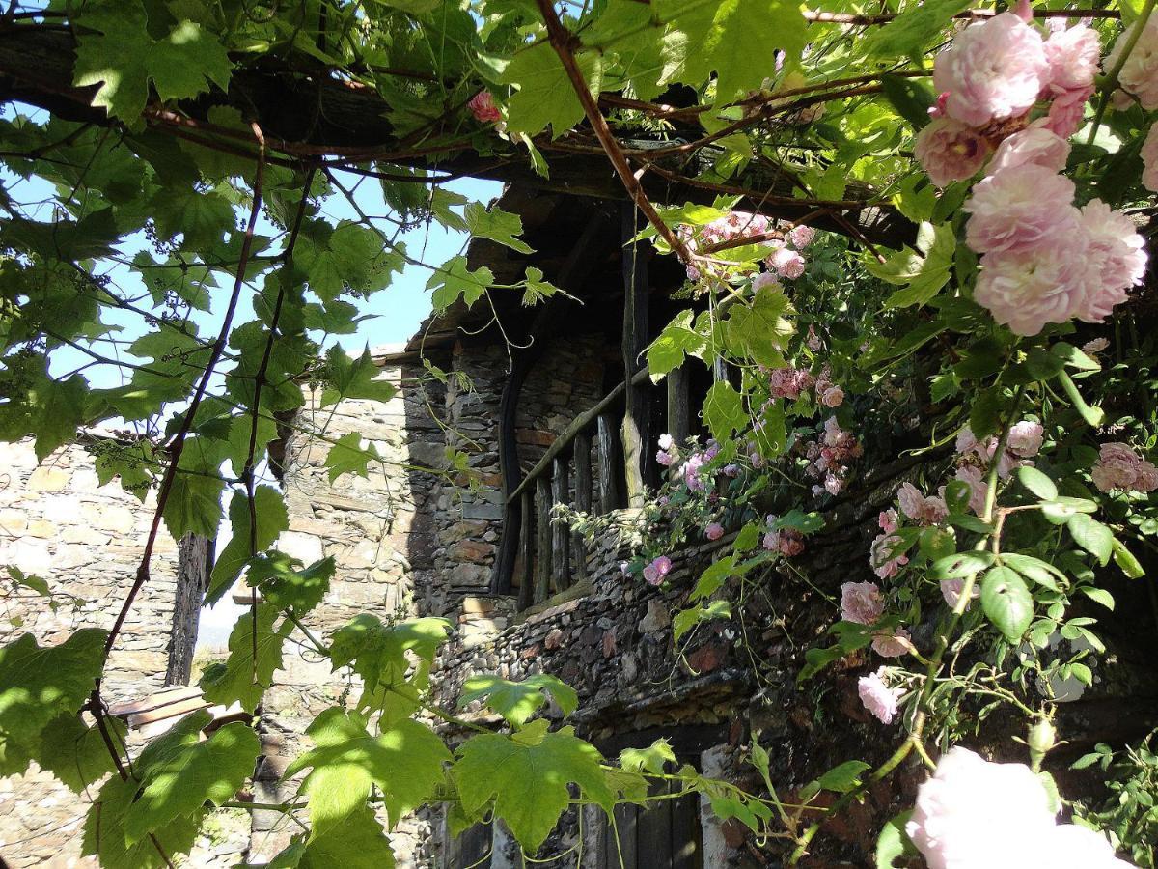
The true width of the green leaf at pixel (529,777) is 10.8 centimetres.
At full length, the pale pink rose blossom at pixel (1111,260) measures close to 6.9 centimetres.
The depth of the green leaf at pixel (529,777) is 83.7 centimetres.
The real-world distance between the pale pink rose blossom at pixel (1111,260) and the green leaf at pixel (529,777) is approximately 51.7 centimetres.
